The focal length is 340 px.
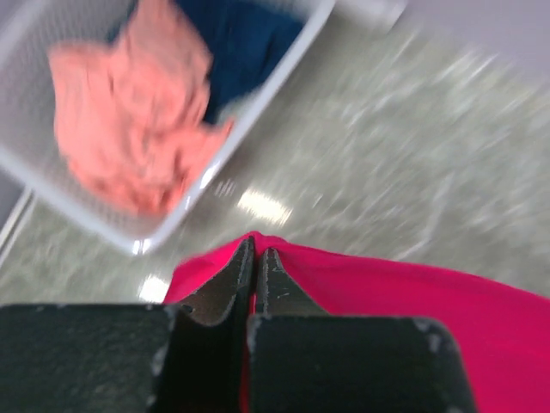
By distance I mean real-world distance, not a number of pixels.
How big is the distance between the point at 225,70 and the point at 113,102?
0.142 m

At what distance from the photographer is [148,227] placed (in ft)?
1.181

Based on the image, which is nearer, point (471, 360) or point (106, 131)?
point (471, 360)

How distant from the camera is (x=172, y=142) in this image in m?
0.379

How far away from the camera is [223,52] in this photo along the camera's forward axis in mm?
412

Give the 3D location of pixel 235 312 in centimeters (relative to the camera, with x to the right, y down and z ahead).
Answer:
(-0.8, 2.3, 7.5)

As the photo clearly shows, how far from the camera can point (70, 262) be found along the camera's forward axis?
0.429 m

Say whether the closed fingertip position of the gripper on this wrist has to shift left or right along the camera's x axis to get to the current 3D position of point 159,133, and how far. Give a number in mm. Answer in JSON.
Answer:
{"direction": "left", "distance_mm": 121}

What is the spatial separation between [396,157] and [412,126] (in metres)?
0.046

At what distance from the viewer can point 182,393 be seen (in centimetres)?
4.3

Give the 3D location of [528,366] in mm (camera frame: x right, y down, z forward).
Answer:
(177, 109, 230)

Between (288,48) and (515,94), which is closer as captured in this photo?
(288,48)

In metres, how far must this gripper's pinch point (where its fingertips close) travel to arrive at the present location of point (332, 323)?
0.117

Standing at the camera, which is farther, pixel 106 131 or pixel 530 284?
pixel 530 284

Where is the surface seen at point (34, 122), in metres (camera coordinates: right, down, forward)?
(-0.276, -0.099, 0.384)

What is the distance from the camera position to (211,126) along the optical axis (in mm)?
416

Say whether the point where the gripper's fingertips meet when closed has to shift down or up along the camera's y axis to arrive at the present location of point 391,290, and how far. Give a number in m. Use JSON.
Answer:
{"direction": "down", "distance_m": 0.040}

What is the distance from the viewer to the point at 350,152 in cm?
43.5

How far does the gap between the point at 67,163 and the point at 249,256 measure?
335 millimetres

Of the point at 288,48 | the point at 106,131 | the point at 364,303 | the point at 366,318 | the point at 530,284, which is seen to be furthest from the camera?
the point at 530,284

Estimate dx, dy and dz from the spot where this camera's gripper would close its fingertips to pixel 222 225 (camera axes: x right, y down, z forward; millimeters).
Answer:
(-60, 4, 280)

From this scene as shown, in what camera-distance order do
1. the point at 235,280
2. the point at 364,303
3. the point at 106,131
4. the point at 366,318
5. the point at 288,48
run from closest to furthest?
the point at 366,318
the point at 235,280
the point at 364,303
the point at 106,131
the point at 288,48

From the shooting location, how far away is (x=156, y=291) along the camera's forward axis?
0.424 meters

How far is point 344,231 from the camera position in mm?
426

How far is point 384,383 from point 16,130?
0.452 meters

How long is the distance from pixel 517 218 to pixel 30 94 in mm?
608

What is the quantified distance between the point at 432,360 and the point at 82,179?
0.406m
